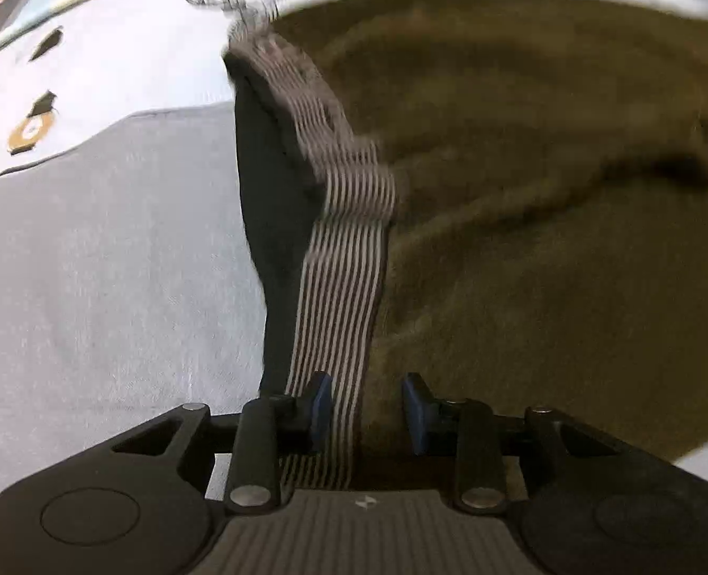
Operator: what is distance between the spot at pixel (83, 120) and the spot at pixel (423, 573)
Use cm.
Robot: Around 36.1 centimeters
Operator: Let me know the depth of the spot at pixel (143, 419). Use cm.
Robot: Around 18.1 centimeters
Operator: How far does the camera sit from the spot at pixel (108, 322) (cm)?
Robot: Around 19.8 centimeters
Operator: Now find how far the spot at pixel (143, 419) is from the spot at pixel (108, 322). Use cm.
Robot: Around 6.1 centimeters
